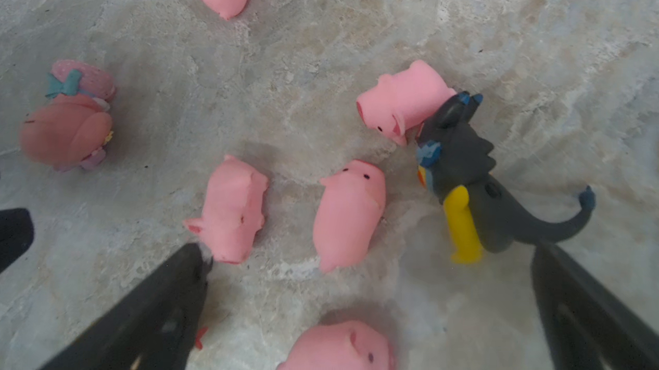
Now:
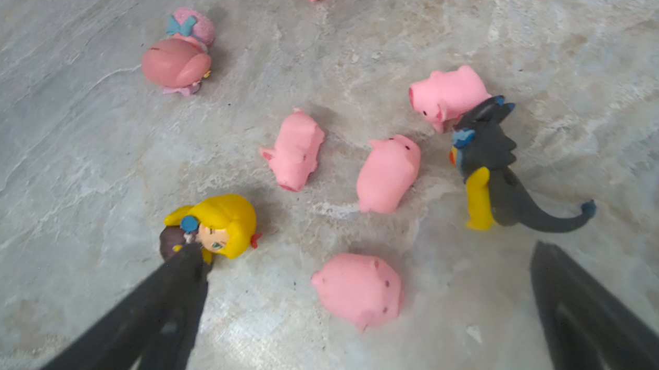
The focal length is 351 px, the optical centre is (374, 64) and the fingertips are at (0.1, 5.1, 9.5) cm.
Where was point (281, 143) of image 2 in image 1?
[209, 209]
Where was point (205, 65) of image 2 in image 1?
[104, 126]
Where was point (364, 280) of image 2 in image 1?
[340, 363]
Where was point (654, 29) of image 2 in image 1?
out of view
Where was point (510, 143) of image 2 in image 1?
[485, 144]
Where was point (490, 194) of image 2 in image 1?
[473, 217]
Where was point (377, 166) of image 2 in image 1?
[333, 208]
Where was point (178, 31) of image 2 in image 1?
[61, 92]
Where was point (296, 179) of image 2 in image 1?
[237, 248]
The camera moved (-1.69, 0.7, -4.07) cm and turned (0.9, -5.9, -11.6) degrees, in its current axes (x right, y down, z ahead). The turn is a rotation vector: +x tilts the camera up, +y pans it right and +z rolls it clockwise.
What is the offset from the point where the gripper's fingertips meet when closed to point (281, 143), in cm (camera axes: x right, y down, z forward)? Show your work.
Match in image 1: (209, 209)
Lens distortion: small
Without the rotation = (209, 209) rotated by (-0.9, 5.9, 11.6) degrees = (225, 177)
Parallax in x = 225 - 281 = -56 px
Pixels from centre = 225 - 374 = -149 px
Depth = (focal length * move right - pixels from centre * move ahead) / parallax = (351 * (-1.69) - (-149) * (-4.07)) / (-56) = (-593.19 - 606.43) / (-56) = -1199.62 / (-56) = 21.4 cm
Right of the camera ≈ -5.7 cm
Down from the camera ≈ 4.5 cm
From the fingertips = (right, down, depth) - fingertips = (-5.7, 4.5, 21.4) - (0.1, 5.1, 9.5) = (-5.8, -0.6, 11.9) cm
Between the fingers? no
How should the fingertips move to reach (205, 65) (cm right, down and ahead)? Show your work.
Match in image 1: (104, 126)
Lens distortion: small
Without the rotation = (104, 126) rotated by (-0.9, 5.9, 11.6) degrees = (150, 79)
Parallax in x = 150 - 205 = -55 px
Pixels from centre = 150 - 374 = -224 px
Depth = (focal length * move right - pixels from centre * move ahead) / parallax = (351 * (-1.69) - (-224) * (-4.07)) / (-55) = (-593.19 - 911.68) / (-55) = -1504.87 / (-55) = 27.4 cm
Right of the camera = (x - centre x) * depth / focal length = (205 - 374) * 27.4 / 351 = -13.2 cm
Down from the camera = (y - centre y) * depth / focal length = (65 - 64) * 27.4 / 351 = 0.1 cm
From the fingertips = (right, down, depth) - fingertips = (-13.2, 0.1, 27.4) - (0.1, 5.1, 9.5) = (-13.3, -5.0, 17.9) cm
Between the fingers? no
